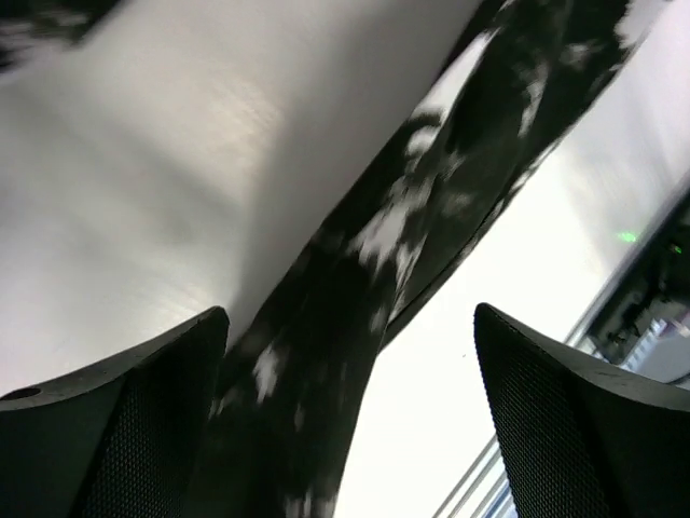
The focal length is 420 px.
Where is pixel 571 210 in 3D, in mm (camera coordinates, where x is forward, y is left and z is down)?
(292, -154, -35)

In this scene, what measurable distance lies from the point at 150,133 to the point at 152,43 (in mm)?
31

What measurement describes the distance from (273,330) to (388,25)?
0.145 meters

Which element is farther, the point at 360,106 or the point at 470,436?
the point at 470,436

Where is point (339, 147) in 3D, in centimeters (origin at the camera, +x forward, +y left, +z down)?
(19.2, 0.5, -5.2)

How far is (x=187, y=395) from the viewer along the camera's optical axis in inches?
4.45

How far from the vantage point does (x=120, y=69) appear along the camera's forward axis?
5.69 inches

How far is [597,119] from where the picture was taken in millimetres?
273

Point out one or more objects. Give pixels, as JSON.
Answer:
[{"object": "trousers", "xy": [410, 216]}]

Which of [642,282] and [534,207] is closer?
[534,207]

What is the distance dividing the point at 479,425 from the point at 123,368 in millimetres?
294

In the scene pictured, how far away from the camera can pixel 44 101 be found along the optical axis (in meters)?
0.137

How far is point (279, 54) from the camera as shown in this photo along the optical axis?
16.8cm

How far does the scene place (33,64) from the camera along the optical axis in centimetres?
13.3

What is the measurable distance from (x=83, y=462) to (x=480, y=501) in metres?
0.370

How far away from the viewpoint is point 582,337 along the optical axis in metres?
0.355

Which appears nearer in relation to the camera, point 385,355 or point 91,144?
point 91,144

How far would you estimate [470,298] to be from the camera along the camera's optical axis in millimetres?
270
